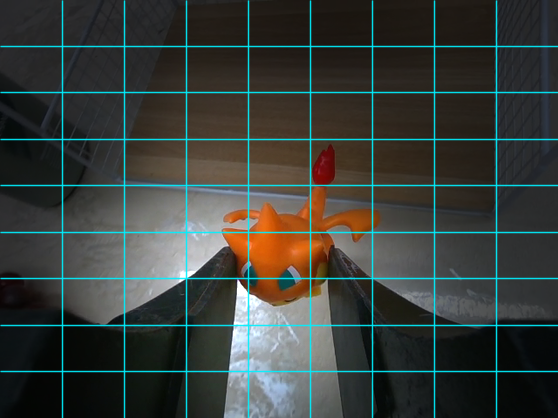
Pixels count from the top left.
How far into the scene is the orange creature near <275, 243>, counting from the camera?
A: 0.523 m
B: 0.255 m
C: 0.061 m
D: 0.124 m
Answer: D
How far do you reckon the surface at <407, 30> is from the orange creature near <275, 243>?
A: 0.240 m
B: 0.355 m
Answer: A
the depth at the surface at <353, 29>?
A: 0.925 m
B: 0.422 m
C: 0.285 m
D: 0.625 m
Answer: C
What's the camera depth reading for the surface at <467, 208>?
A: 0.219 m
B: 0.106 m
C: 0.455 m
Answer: A
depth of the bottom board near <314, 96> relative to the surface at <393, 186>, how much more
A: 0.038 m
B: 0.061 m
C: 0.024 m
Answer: A
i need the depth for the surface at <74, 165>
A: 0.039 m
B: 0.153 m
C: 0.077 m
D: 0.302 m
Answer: D
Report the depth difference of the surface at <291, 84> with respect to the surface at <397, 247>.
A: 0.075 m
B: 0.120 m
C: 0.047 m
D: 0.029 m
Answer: C
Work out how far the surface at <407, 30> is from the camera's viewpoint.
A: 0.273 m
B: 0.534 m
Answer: A
